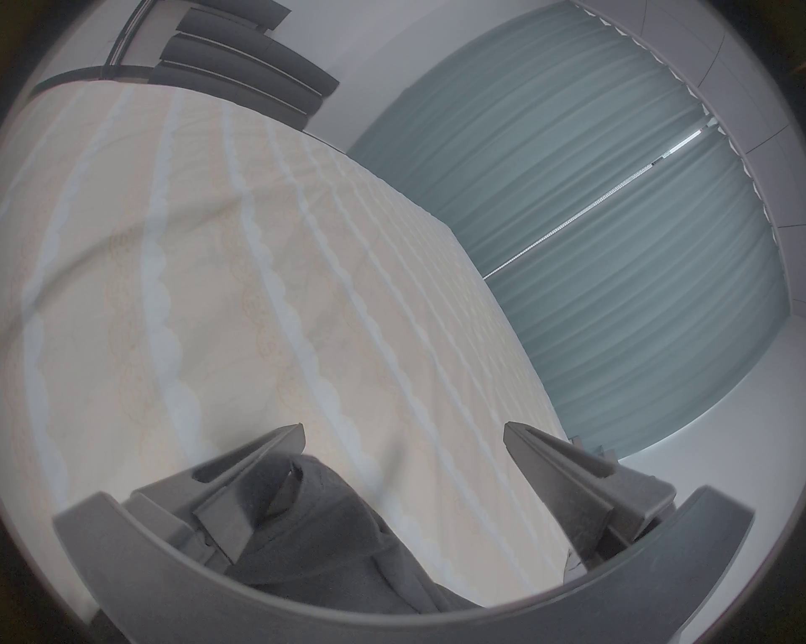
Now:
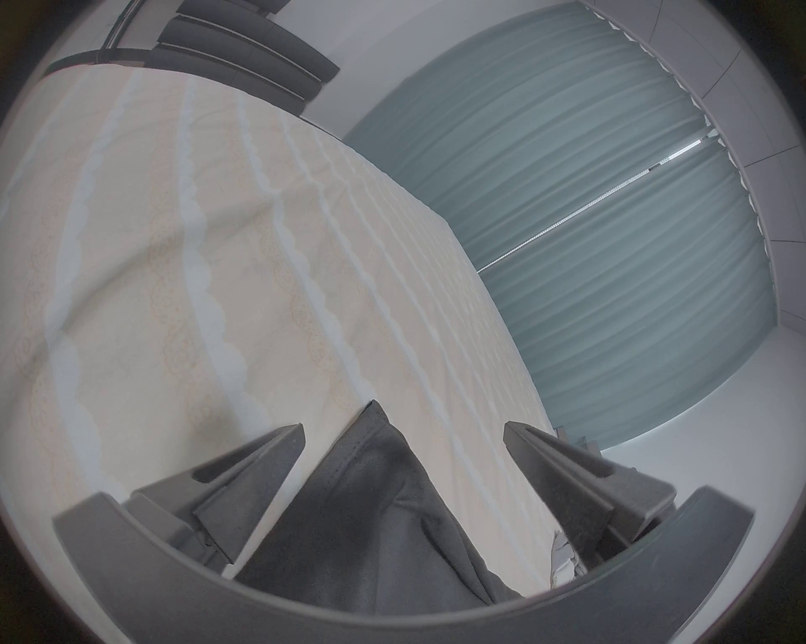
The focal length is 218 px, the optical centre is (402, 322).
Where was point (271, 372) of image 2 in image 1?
[209, 362]
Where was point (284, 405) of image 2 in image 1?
[219, 397]
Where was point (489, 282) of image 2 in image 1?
[497, 288]
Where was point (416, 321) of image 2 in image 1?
[401, 320]
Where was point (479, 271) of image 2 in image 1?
[485, 276]
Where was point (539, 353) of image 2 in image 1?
[552, 360]
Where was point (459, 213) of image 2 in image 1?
[463, 220]
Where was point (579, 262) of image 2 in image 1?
[588, 263]
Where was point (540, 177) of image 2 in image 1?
[544, 179]
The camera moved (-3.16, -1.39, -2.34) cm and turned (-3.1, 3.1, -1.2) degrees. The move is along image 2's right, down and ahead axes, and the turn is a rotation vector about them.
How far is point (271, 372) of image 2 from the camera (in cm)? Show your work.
Match in image 1: (209, 362)
Lens distortion: too large to triangulate
Depth ≈ 10.6 cm
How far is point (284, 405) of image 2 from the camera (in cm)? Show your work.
Match in image 1: (219, 397)
Lens distortion: too large to triangulate
Depth ≈ 10.3 cm
